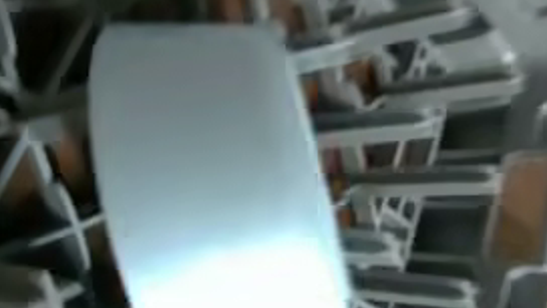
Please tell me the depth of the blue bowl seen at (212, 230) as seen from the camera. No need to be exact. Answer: 16 cm
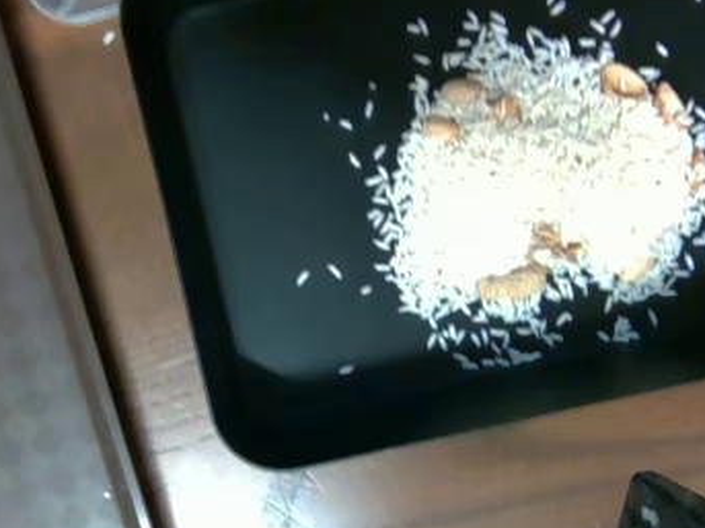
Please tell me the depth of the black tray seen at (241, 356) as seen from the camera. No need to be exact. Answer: 27 cm
